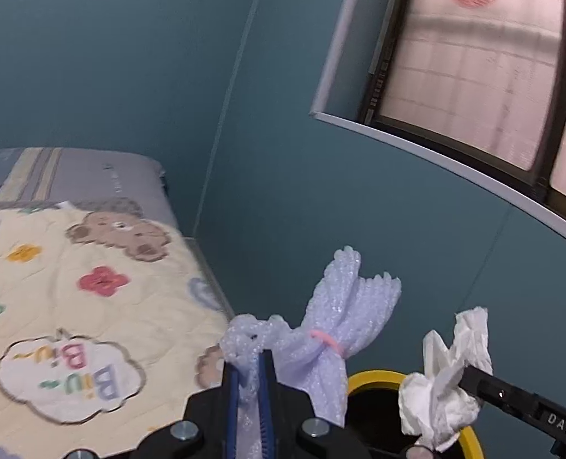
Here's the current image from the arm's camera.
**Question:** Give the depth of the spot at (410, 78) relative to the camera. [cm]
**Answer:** approx. 91.6 centimetres

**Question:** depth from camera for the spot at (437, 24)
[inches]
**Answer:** approx. 32.0 inches

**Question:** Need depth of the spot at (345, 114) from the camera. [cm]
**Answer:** approx. 105.9 centimetres

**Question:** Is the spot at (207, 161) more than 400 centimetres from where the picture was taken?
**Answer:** no

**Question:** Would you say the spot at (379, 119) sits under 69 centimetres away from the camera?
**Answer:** no

